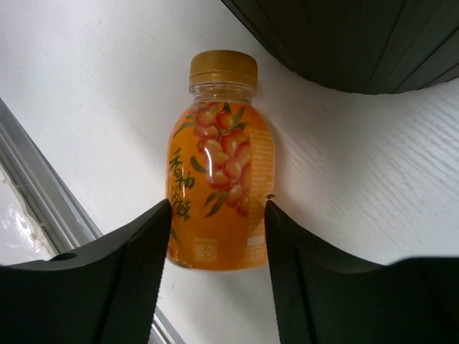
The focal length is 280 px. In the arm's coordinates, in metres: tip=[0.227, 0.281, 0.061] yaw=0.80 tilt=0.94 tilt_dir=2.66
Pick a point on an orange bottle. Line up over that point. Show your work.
Orange bottle: at (219, 165)
Spot straight below the gripper: (217, 207)
Gap right in the picture ≈ 0.007 m
Gap up in the picture ≈ 0.022 m
Picture right, in the arm's axes = (cos(yaw), sin(yaw)) = (cos(0.80), sin(0.80)) = (0.697, 0.717)
Picture up, in the arm's axes = (-sin(yaw), cos(yaw)) = (-0.717, 0.697)
Move = gap right × picture right + gap up × picture up = 0.007 × (0.697, 0.717) + 0.022 × (-0.717, 0.697) = (-0.011, 0.020) m
New position = tip + move = (0.227, 0.281) + (-0.011, 0.020) = (0.216, 0.301) m
Distance to move = √((-0.011)² + 0.020²) = 0.023 m
Lined up already (within 0.02 m)? 0.023 ≥ 0.02, so no
